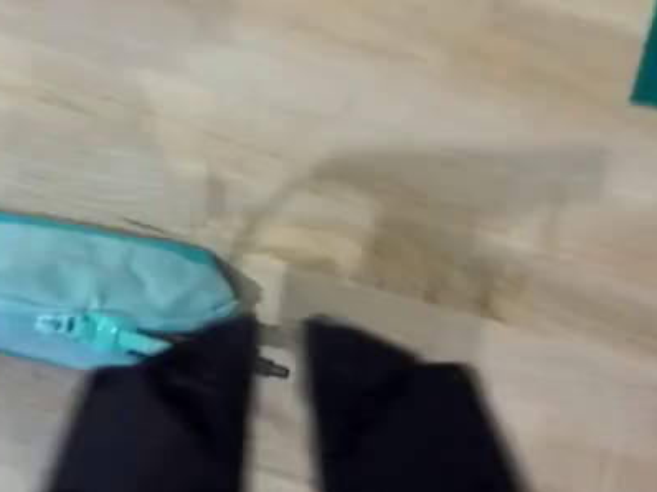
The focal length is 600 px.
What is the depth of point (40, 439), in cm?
40.2
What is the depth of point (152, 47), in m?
0.369
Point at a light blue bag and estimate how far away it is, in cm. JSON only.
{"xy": [65, 294], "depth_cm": 31.4}
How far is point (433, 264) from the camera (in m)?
0.372
